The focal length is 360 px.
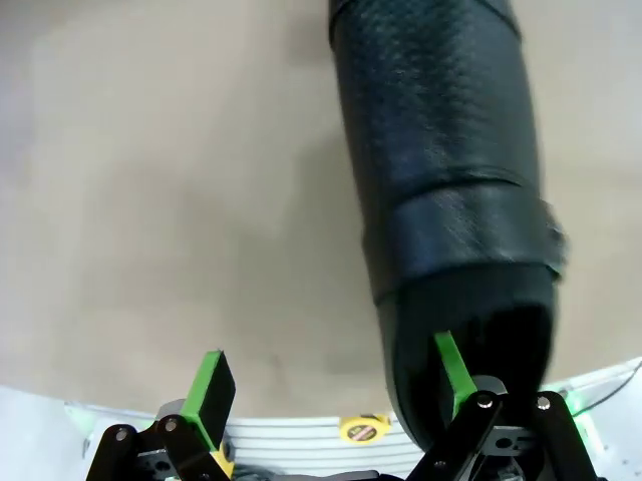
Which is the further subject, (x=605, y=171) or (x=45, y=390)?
(x=45, y=390)

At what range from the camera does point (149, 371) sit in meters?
0.241

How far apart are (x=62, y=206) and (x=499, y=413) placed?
24.3 centimetres

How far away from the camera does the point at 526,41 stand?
14.2 cm

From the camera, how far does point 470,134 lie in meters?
0.105

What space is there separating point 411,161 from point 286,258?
10.5 cm

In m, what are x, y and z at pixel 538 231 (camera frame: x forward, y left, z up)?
(0.104, -0.070, 0.005)

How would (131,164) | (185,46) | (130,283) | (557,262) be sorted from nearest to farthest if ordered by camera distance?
(557,262) → (185,46) → (131,164) → (130,283)

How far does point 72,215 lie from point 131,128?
72 mm

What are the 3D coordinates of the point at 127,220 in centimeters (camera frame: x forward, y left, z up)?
(18.9, 11.1, 1.5)

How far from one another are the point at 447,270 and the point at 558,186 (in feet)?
0.413

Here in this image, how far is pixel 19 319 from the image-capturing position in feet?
0.751

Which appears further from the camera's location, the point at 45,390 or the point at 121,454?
the point at 45,390

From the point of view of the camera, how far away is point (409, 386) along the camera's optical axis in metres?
0.119

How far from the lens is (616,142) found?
15.9 cm

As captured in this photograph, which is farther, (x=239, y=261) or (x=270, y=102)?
(x=239, y=261)

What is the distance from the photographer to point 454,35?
0.347 ft

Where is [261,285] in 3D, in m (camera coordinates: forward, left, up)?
(0.204, 0.035, -0.022)

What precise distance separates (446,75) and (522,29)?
0.086m

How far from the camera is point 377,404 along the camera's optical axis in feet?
0.808

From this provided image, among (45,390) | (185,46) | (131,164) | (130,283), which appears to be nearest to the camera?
(185,46)

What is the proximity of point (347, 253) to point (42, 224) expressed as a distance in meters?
0.199

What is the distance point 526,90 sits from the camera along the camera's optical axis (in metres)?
0.120
